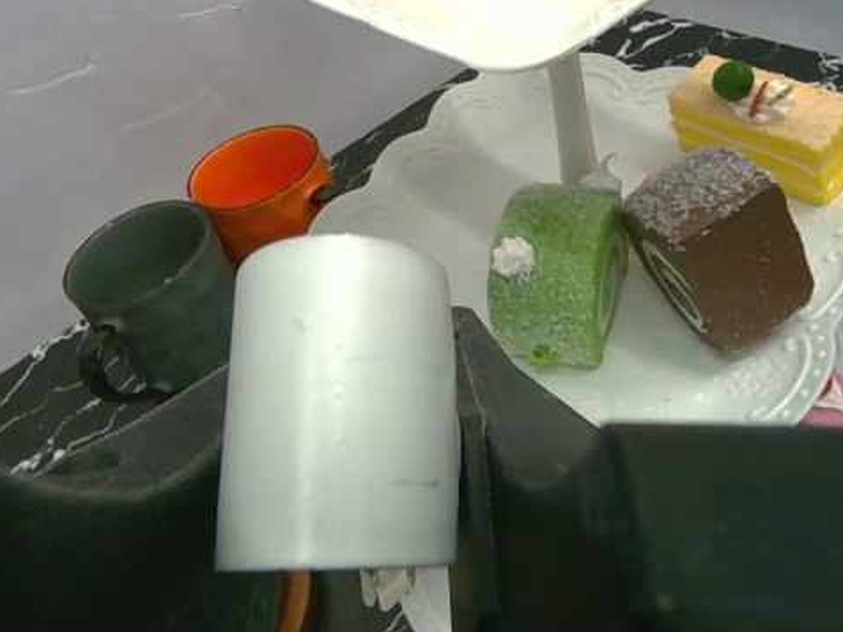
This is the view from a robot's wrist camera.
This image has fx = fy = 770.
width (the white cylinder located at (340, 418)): 0.027m
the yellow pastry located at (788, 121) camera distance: 0.269m
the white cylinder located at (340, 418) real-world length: 0.039m
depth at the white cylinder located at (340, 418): 0.087m
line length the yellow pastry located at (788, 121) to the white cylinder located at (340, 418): 0.238m
